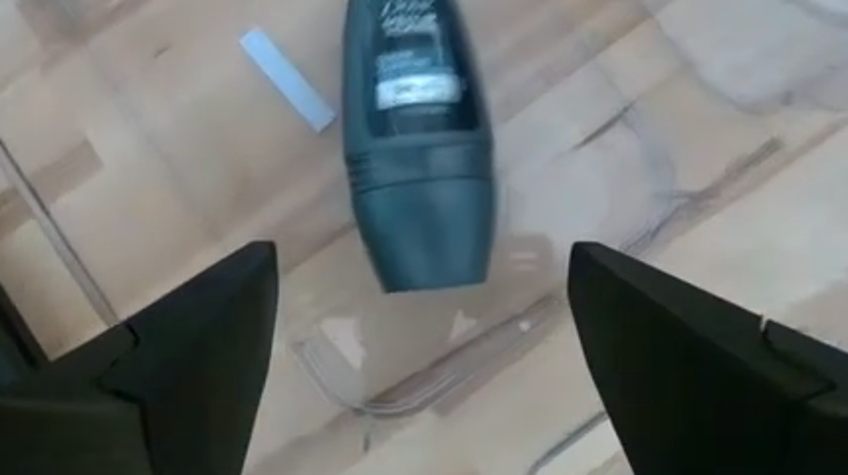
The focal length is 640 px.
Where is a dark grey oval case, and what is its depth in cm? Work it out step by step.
Position in the image: (413, 117)
Opposite edges: (341, 128), (489, 114)
Size in the image = √((489 - 341)² + (128 - 114)²) = 149 px
Actual size ≈ 4.4 cm
Depth = focal length × actual size / size in the image = 640 × 4.4 / 149 = 18.9 cm
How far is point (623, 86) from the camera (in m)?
0.226
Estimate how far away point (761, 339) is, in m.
0.070
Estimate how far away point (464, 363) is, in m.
0.221
